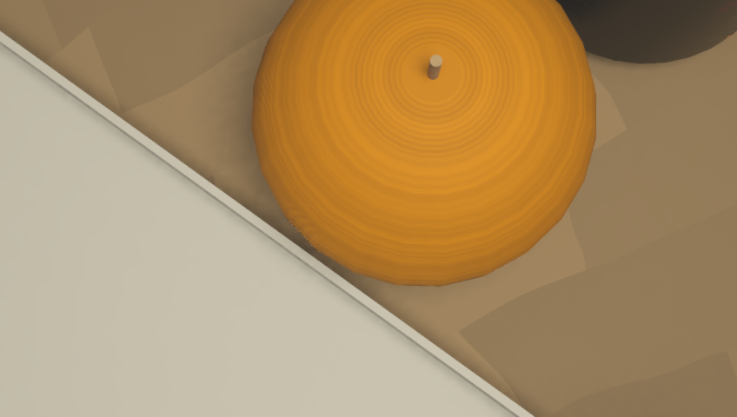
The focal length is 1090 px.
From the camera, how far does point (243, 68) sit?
12.26 inches

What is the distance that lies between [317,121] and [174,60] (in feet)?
0.295

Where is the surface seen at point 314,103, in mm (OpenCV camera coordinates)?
(-12, -23, 238)

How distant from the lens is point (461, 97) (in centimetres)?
23.1

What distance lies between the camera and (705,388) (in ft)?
0.981

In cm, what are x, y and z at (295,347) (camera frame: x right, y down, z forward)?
(-2.0, 3.8, 29.7)

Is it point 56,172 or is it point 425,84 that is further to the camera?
point 56,172

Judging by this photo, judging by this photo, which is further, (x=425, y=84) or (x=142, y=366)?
(x=142, y=366)

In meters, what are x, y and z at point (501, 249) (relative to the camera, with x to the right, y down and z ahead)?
(0.030, 0.009, 0.249)

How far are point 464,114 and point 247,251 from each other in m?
0.093

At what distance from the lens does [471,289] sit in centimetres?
30.3

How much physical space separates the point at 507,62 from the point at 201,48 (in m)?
0.111

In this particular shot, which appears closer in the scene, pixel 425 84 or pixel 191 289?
pixel 425 84

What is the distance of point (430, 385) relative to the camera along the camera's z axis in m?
0.296

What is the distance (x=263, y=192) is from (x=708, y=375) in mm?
133

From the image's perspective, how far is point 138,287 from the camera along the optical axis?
299 mm

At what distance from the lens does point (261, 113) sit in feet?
0.829

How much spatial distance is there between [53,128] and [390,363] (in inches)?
4.51

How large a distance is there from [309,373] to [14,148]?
104 millimetres

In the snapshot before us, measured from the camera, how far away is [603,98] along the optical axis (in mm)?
311

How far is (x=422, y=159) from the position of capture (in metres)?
0.232
